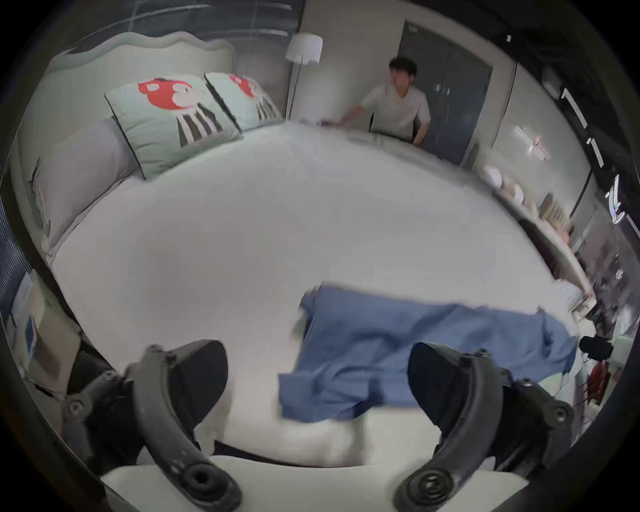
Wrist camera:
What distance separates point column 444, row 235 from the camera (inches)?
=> 13.5 in
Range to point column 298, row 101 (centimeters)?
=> 208.5 cm
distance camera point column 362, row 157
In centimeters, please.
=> 61.4 cm
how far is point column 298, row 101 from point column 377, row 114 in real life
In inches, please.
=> 60.2 in
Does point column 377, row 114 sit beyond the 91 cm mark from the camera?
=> yes
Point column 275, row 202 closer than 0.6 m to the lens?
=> yes
